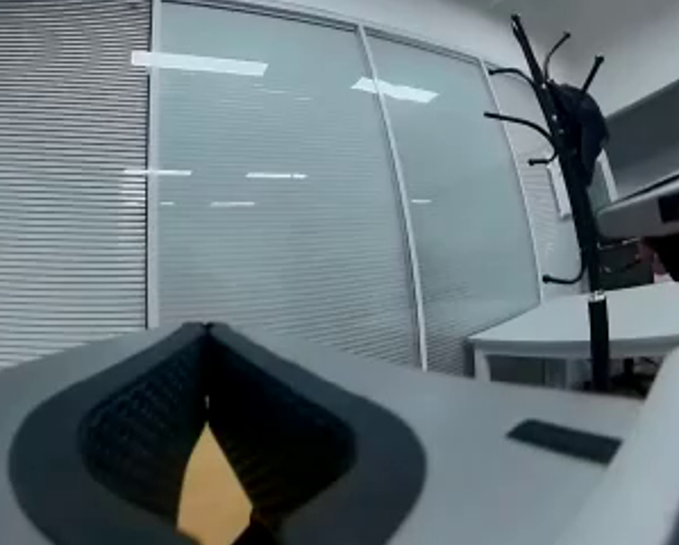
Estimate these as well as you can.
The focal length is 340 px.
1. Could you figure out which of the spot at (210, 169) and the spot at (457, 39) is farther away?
Between the spot at (210, 169) and the spot at (457, 39), the one lying at greater depth is the spot at (457, 39).
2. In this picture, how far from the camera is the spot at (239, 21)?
The picture puts the spot at (239, 21) at a depth of 118.7cm.
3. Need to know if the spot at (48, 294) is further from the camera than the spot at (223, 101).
no
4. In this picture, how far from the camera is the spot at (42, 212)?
The estimated depth of the spot at (42, 212) from the camera is 77.7cm.
